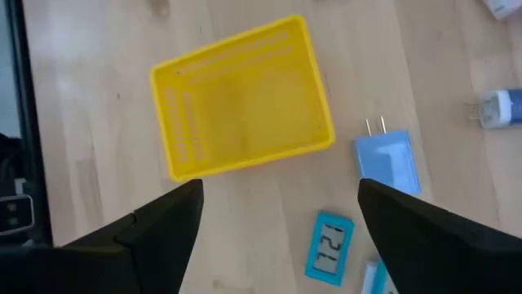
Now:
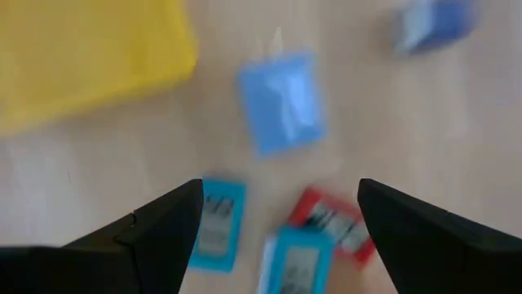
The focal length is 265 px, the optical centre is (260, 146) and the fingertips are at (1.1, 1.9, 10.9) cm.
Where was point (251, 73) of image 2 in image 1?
[365, 141]
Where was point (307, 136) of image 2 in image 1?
[407, 189]
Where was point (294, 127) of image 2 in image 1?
[397, 182]
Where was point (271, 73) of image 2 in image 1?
[380, 142]
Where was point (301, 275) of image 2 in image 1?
out of view
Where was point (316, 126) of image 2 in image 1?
[414, 182]
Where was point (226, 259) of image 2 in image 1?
[336, 275]
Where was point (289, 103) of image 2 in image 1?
[394, 164]
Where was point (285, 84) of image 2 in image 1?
[390, 150]
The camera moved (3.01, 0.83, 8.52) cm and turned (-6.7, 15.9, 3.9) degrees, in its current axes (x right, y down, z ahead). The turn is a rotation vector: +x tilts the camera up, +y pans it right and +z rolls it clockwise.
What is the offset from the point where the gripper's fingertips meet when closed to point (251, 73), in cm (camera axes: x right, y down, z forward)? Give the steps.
Match in image 1: (365, 141)
Lens distortion: small
Without the rotation = (365, 141) rotated by (6.7, -15.9, -3.9) degrees = (286, 107)
Parallax in x = 286 - 251 = 35 px
Pixels from centre = 286 - 260 = 26 px
Depth = (focal length * move right - pixels from centre * move ahead) / parallax = (265 * 3.01 - 26 * 8.52) / 35 = (797.65 - 221.52) / 35 = 576.13 / 35 = 16.5 cm
Right of the camera = (x - centre x) * depth / focal length = (251 - 260) * 16.5 / 265 = -0.6 cm
Down from the camera = (y - centre y) * depth / focal length = (73 - 146) * 16.5 / 265 = -4.5 cm
From the fingertips = (right, down, depth) - fingertips = (-0.6, -4.5, 16.5) - (1.1, 1.9, 10.9) = (-1.7, -6.4, 5.6) cm
Between the fingers? no
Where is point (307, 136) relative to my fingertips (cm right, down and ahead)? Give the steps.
Match in image 1: (407, 189)
Lens distortion: small, but the parallax is too slight for a reliable depth
Depth by eye: about 16.7 cm
Right of the camera = (x - centre x) * depth / focal length = (307 - 260) * 16.7 / 265 = 3.0 cm
Down from the camera = (y - centre y) * depth / focal length = (136 - 146) * 16.7 / 265 = -0.6 cm
From the fingertips = (right, down, depth) - fingertips = (3.0, -0.6, 16.7) - (1.1, 1.9, 10.9) = (1.9, -2.5, 5.8) cm
Between the fingers? no
